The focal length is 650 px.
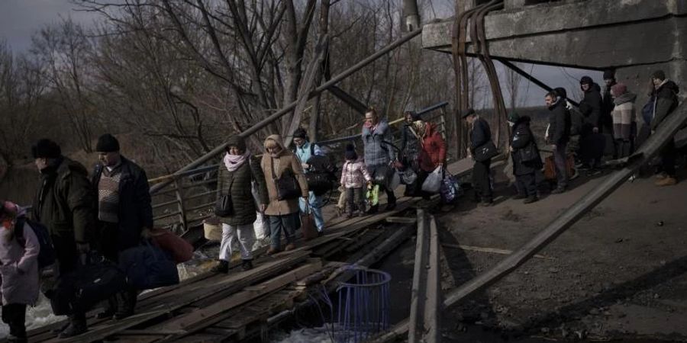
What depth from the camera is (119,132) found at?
2769 cm

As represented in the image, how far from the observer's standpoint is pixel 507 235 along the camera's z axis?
8711mm

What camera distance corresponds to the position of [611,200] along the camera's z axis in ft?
30.3

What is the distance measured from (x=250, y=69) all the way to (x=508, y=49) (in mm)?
8102

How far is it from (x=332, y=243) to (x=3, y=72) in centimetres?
4667

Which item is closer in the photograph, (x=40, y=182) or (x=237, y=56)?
(x=40, y=182)

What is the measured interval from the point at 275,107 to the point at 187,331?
1262 centimetres

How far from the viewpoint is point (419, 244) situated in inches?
314

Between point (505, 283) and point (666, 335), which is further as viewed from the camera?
point (505, 283)

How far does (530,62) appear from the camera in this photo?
1108 centimetres

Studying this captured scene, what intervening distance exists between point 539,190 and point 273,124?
7374 millimetres

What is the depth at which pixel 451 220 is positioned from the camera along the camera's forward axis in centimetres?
981

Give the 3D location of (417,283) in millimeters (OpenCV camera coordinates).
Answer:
(715, 1075, 6219)

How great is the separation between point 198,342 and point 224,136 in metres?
15.6

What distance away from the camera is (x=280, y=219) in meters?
8.48

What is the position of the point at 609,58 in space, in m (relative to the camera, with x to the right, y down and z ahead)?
(4.12, -1.75, 10.01)

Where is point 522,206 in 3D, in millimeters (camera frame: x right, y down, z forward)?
(2698, 523, 9750)

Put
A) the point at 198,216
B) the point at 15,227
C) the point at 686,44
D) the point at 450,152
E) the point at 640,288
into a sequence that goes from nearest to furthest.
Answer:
1. the point at 15,227
2. the point at 640,288
3. the point at 686,44
4. the point at 198,216
5. the point at 450,152

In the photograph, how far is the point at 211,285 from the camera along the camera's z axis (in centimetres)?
720

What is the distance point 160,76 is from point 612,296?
14.6m

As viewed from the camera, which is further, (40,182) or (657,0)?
(657,0)

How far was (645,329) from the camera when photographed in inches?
220

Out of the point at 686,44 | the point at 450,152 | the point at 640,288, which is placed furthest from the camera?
the point at 450,152
